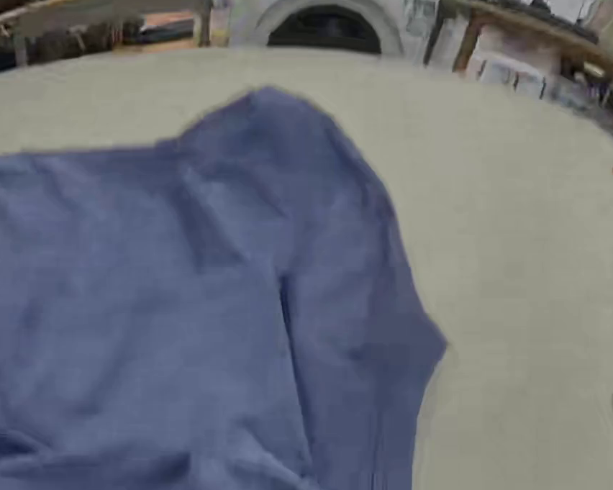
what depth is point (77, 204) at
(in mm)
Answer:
316 millimetres
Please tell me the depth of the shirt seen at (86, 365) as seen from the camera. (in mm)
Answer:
196 millimetres
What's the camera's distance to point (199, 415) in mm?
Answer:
175 millimetres
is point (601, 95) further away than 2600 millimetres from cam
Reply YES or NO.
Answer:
YES
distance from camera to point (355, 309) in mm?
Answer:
236 millimetres
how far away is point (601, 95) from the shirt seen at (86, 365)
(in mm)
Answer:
5484 millimetres
